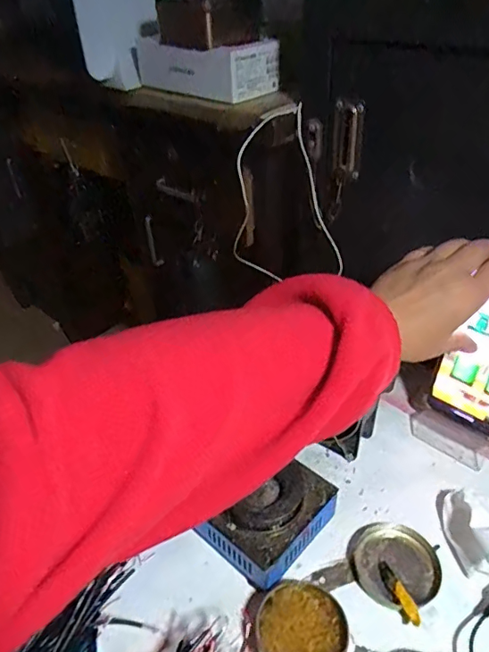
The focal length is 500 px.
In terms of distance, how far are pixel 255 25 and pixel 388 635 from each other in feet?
2.069

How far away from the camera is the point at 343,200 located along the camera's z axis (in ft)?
1.889

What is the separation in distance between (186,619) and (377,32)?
53.3 cm

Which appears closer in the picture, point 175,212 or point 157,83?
point 157,83

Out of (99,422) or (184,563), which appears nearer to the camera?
(99,422)

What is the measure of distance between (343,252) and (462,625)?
387 mm

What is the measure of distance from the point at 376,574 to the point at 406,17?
18.74 inches

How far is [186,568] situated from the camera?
15.80 inches

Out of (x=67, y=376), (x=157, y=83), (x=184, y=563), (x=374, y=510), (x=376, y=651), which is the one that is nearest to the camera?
(x=67, y=376)

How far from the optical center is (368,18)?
0.472 m

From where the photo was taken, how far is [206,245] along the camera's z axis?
765 mm

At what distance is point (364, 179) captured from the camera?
55.1 centimetres

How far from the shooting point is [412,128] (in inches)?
19.50

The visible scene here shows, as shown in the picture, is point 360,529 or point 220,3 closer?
point 360,529

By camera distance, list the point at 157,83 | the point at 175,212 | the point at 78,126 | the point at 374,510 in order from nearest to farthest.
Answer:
the point at 374,510, the point at 157,83, the point at 175,212, the point at 78,126

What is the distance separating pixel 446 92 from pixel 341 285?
0.262 meters

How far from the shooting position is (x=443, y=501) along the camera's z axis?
44.3 centimetres

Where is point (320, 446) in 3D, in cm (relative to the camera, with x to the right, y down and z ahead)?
(7.7, 12.2, 50.6)

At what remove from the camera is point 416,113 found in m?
0.487

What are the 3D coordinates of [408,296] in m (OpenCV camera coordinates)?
(0.121, -0.022, 0.371)

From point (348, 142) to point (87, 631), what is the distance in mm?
503

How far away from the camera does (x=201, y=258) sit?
778 mm

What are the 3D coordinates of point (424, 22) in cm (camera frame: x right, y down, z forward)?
(15.7, -26.4, 43.6)
